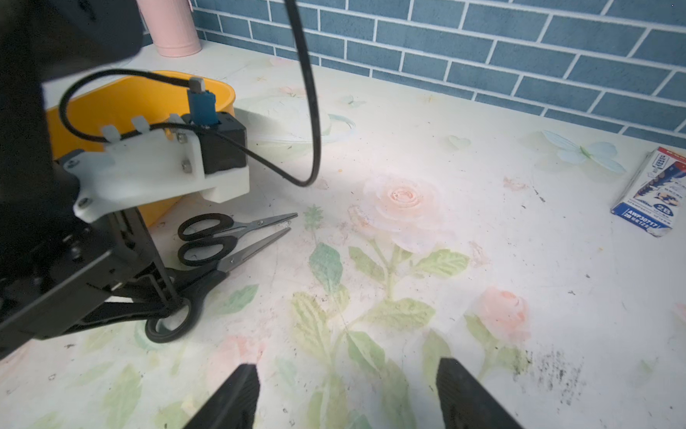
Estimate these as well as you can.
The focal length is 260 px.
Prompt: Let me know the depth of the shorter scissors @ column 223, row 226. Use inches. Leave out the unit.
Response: 10.7

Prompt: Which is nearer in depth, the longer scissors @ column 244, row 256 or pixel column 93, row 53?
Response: pixel column 93, row 53

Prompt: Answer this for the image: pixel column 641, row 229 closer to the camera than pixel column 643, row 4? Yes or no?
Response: Yes

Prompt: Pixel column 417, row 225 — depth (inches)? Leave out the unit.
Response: 11.4

